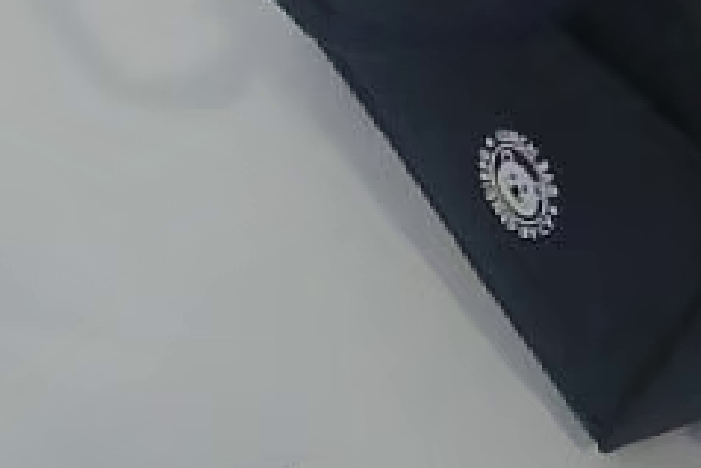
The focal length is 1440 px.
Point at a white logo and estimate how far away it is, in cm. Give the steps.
Position in the image: (519, 178)
Opposite edges: (493, 132), (546, 237)
Size in the image = √((546 − 493)² + (237 − 132)²) = 118 px
Actual size ≈ 3.4 cm
Depth = focal length × actual size ÷ size in the image = 1440 × 3.4 ÷ 118 = 41.5 cm
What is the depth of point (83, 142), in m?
0.486
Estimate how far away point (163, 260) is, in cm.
46.4
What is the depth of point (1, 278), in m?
0.454
